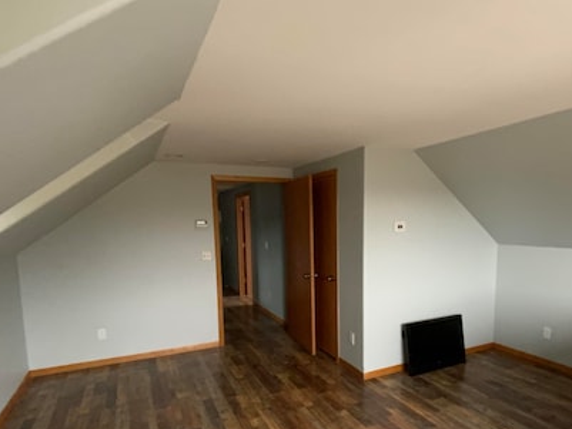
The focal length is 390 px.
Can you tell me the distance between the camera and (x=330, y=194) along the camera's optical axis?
3841 mm

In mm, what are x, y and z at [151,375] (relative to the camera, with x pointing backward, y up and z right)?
(-3597, -1535, -1247)

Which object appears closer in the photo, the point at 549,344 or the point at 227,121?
the point at 227,121

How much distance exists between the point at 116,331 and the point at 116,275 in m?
0.57

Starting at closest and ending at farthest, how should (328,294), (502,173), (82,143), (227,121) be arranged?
(82,143) < (227,121) < (502,173) < (328,294)

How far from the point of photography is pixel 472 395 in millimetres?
2891

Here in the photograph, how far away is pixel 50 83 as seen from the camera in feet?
3.72

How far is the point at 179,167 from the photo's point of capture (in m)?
4.27

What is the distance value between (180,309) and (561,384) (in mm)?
3768

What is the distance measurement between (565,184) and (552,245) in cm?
96

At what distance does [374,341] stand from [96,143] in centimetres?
261

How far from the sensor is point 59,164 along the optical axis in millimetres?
1991

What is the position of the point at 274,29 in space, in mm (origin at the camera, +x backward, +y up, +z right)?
(-1368, 598, -27)

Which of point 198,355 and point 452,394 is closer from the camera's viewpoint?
point 452,394

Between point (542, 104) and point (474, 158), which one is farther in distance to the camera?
point (474, 158)

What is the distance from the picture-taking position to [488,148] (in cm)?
291

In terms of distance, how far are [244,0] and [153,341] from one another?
12.3ft

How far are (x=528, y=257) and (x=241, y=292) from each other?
4.93m

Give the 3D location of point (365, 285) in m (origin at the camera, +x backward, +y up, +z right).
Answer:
(-3.29, -0.64, 0.71)

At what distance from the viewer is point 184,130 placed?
9.22 ft

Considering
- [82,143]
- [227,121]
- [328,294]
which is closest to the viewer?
[82,143]

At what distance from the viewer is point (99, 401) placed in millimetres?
3132

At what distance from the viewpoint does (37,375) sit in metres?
3.72
